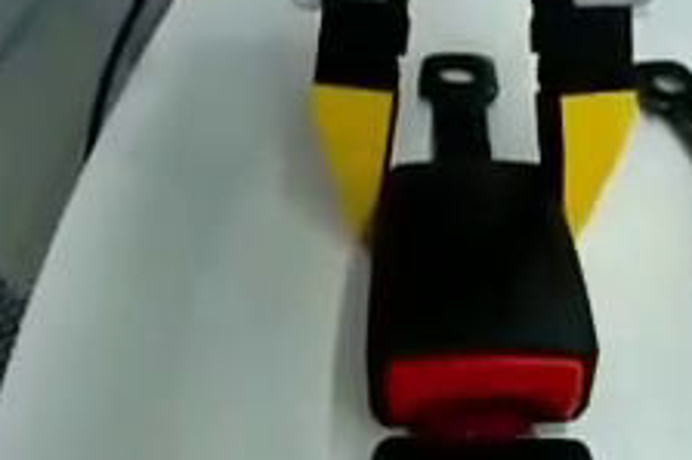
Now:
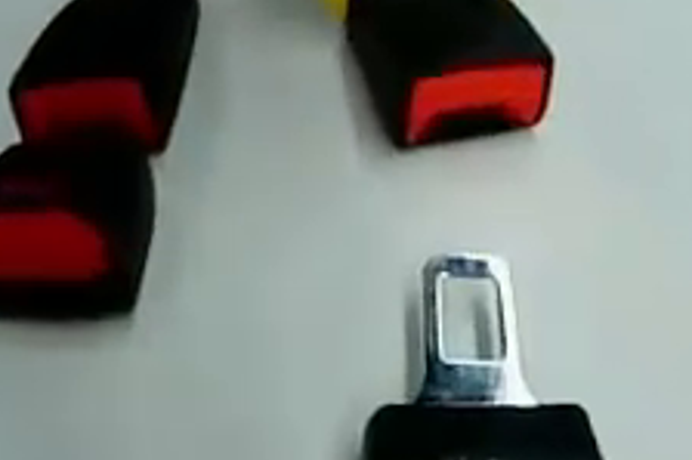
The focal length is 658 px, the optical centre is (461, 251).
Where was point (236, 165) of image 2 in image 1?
[646, 446]
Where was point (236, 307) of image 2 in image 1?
out of view
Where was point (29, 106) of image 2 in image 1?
[389, 390]
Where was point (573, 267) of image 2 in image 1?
out of view
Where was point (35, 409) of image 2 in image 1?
out of view
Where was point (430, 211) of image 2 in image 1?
out of view
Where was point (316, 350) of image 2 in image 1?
out of view
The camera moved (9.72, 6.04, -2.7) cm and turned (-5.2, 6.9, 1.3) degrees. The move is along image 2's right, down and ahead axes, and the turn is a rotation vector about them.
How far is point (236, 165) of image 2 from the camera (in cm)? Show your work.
Same point in image 1: (646, 446)
Lens distortion: too large to triangulate
Estimated depth ≈ 19.2 cm
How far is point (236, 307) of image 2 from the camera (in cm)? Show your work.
Same point in image 1: out of view, so can't triangulate
Estimated depth ≈ 16.6 cm
